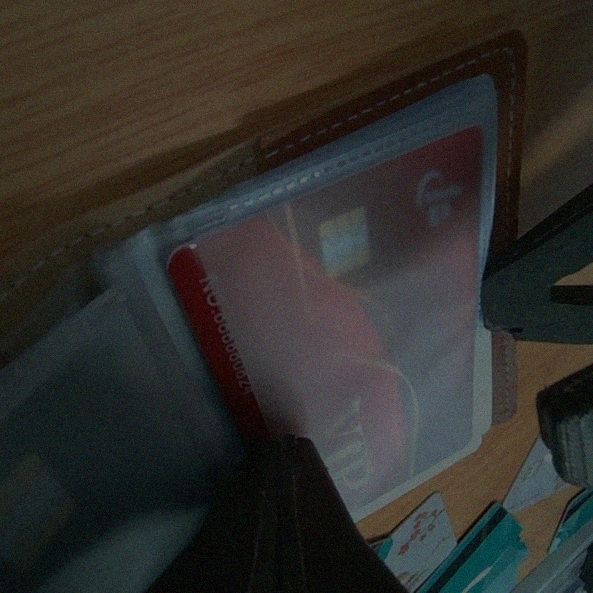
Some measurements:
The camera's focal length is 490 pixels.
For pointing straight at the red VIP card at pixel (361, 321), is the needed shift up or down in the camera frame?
Up

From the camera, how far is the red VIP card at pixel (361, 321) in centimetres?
8.7 cm

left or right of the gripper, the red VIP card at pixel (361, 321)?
Right

